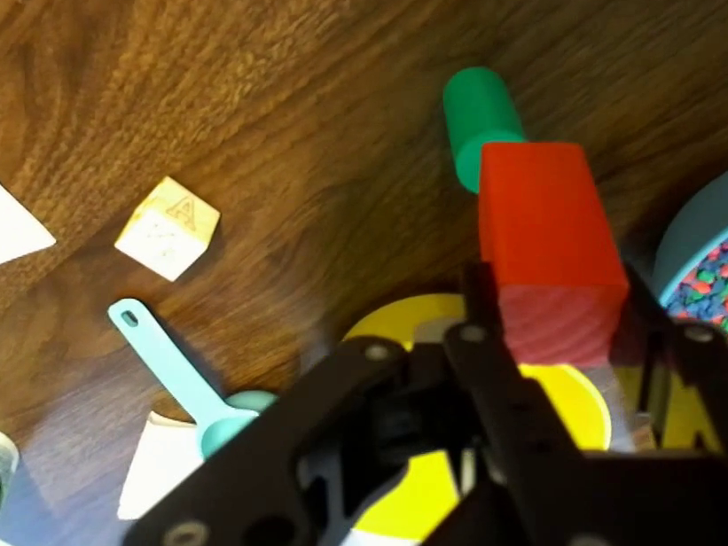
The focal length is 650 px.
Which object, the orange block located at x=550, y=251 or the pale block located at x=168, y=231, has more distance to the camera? Farther: the pale block
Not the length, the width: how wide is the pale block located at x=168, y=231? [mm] I'd put it at 35 millimetres.
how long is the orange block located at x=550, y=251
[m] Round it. Looks like 0.06 metres.
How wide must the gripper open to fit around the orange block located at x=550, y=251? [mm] It's about 30 millimetres across.
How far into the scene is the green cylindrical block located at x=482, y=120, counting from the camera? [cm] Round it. It's about 24 centimetres away.
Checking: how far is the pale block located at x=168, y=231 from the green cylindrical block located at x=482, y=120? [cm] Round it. About 15 centimetres.
